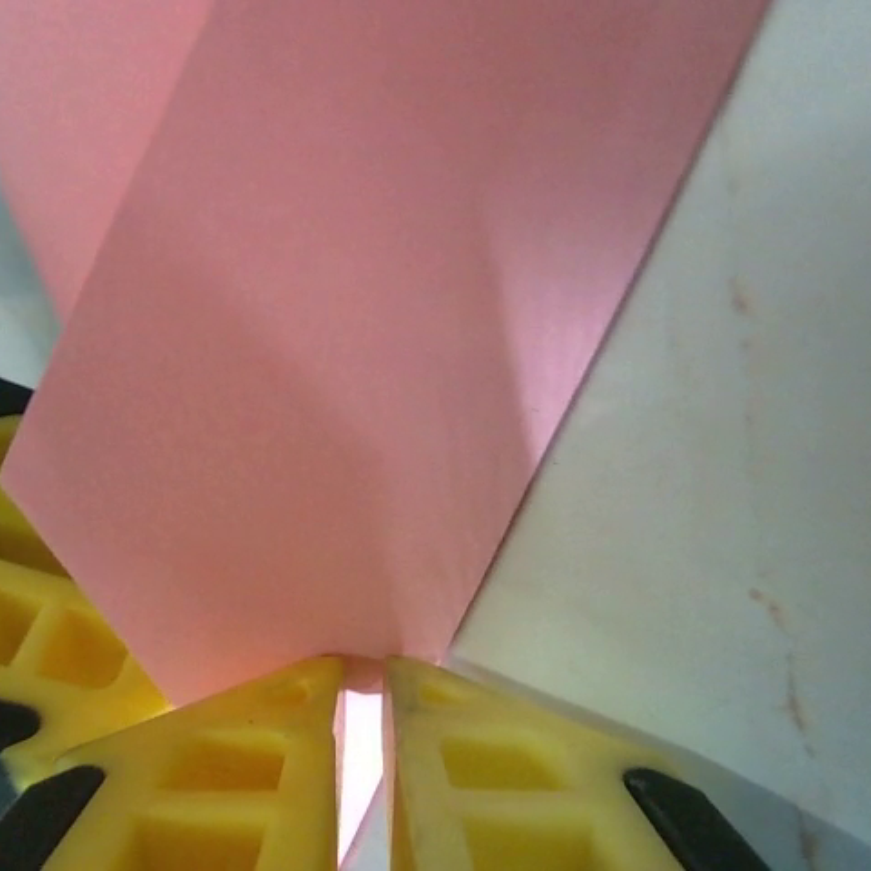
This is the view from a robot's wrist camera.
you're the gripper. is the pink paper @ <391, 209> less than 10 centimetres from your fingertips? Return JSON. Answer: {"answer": true}
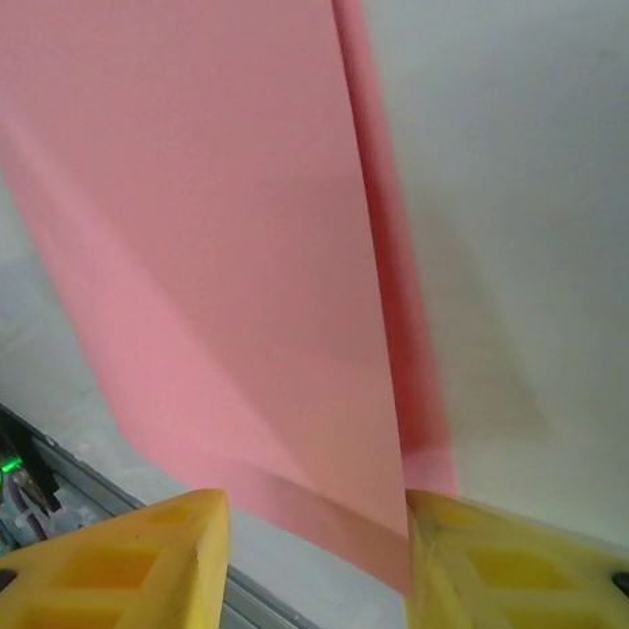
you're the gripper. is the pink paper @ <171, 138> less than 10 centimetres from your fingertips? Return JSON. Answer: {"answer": true}
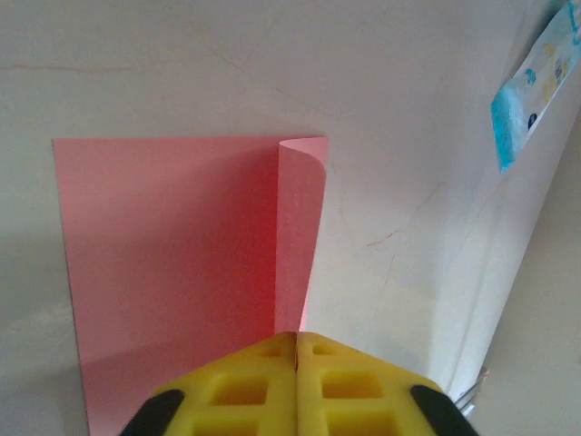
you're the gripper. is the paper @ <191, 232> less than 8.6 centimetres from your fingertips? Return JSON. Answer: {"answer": true}
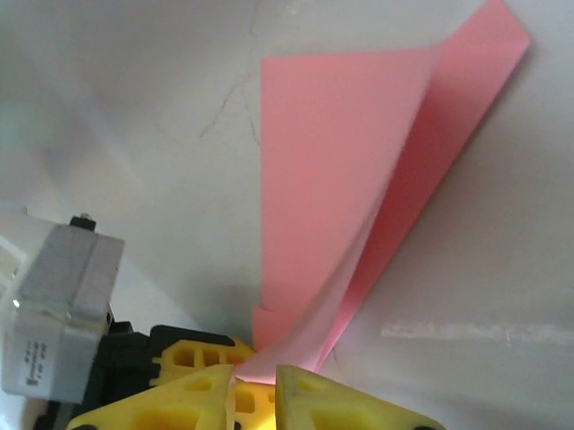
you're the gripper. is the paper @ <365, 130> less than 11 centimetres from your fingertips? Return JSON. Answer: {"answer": true}
